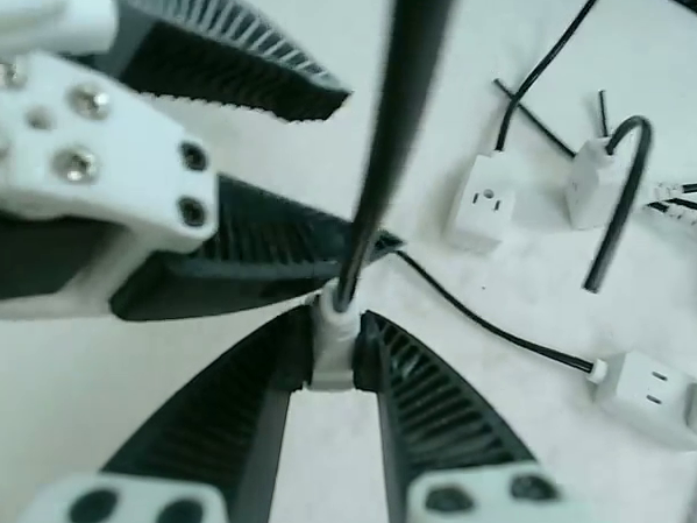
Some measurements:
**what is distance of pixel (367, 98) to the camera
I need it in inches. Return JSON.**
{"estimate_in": 12.8}

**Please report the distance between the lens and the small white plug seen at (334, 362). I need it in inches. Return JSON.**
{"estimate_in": 5.1}

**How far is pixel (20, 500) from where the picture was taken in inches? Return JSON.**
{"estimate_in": 8.6}

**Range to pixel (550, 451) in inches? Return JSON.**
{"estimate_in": 9.6}

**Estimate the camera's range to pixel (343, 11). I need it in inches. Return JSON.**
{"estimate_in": 14.0}

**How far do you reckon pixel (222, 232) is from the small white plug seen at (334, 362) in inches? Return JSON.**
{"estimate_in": 1.9}

